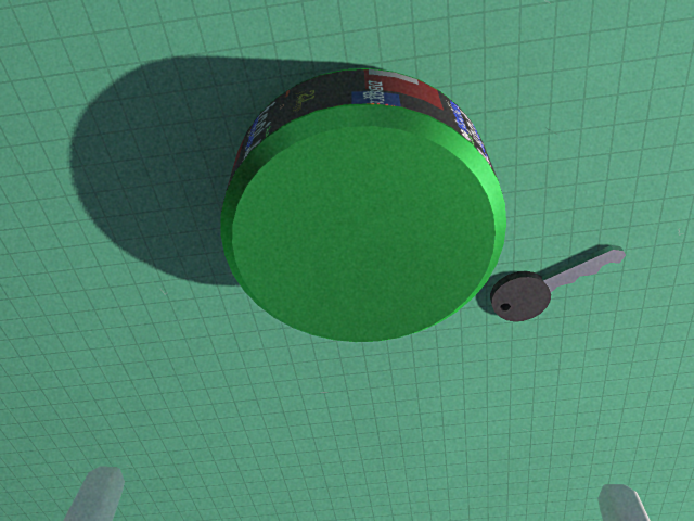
Can you tell how far the key near <538, 289> is from the camera?
A: 62.9 centimeters
B: 103.5 centimeters
C: 23.2 centimeters
D: 38.2 centimeters
C
I'm checking: the can near <362, 207> further than 30 centimeters from the camera?
A: No
B: Yes
A
Estimate the distance between the camera and the spot at <538, 64>.
A: 36.2 centimeters
B: 18.5 centimeters
C: 70.9 centimeters
D: 9.4 centimeters
B
Tell me the distance from the viewpoint to the spot at <267, 484>.
A: 31.3 centimeters
B: 9.0 centimeters
C: 20.7 centimeters
D: 13.6 centimeters
A
What distance is the spot at <361, 79> from the camera at?
A: 26.1 centimeters
B: 17.4 centimeters
B
Please report the distance between the lens and the spot at <683, 284>.
A: 113.0 centimeters
B: 23.6 centimeters
C: 51.7 centimeters
B
How far is the spot at <7, 66> from where the picture was taken?
A: 8.7 centimeters
B: 18.4 centimeters
B
Give me the depth of the spot at <43, 460>.
A: 59.8 centimeters
B: 30.0 centimeters
B
